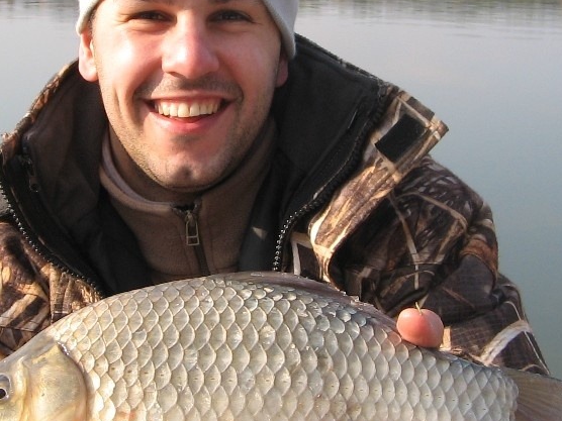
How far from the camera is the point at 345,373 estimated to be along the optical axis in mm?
1545

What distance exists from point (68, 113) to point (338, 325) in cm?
88

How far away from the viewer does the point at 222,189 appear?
2.07 meters

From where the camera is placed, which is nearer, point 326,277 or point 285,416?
point 285,416

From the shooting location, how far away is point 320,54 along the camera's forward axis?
221cm

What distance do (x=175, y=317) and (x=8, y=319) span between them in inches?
18.7

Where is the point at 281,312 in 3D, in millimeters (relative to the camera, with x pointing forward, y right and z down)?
(1600, 0, 164)

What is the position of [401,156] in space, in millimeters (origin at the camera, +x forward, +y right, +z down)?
(1957, 237, -105)

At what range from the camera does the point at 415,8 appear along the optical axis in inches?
453

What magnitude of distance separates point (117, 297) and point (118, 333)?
0.25ft

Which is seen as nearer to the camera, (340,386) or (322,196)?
(340,386)

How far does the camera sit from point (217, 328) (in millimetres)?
1568

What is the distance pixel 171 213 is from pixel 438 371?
0.72 meters

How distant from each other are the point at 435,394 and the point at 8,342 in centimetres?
83

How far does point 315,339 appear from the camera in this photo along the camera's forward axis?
1.57 meters

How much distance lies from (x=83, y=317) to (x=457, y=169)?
389 centimetres

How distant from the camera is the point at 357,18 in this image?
10.3 m

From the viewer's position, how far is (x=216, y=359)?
60.9 inches

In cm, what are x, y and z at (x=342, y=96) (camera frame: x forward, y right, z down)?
(209, 13, -24)

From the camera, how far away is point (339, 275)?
1.99 meters
